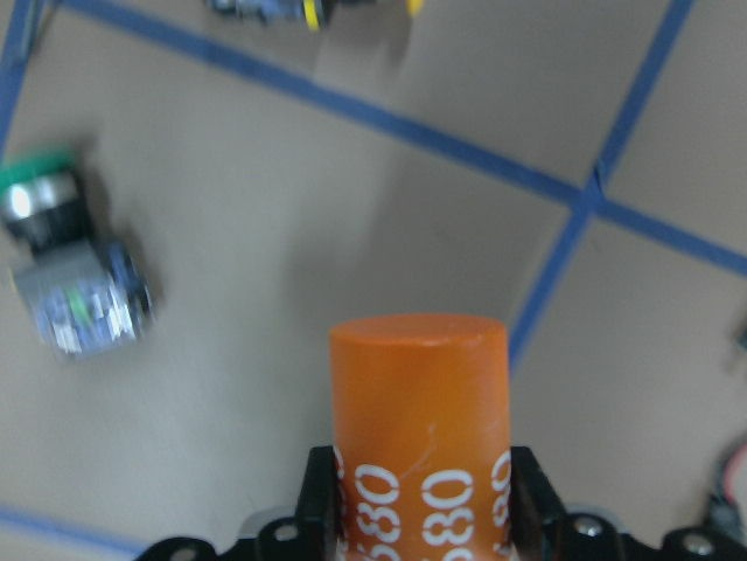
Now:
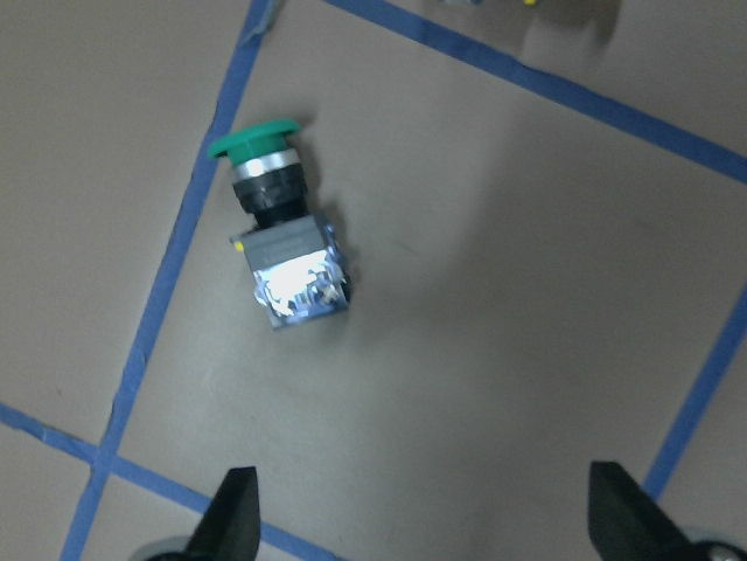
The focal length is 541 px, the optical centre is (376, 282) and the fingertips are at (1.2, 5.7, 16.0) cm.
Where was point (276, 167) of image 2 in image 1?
[47, 205]
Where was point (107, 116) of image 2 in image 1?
out of view
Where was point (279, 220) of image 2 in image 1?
[55, 253]
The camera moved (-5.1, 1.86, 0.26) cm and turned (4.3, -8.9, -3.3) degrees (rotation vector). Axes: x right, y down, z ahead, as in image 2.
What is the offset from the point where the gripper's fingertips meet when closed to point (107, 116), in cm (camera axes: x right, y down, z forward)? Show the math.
Match in image 1: out of view, so can't triangulate
Depth ≈ 24.0 cm
Right of the camera = (x − centre x) × depth ÷ focal length = (107 − 376) × 24.0 ÷ 541 = -11.9 cm
Down from the camera = (y − centre y) × depth ÷ focal length = (116 − 282) × 24.0 ÷ 541 = -7.4 cm
From the fingertips = (right, down, depth) − fingertips = (-11.9, -7.4, 24.0) − (1.2, 5.7, 16.0) = (-13.1, -13.1, 8.0) cm
Would closing now pinch that exact spot? no
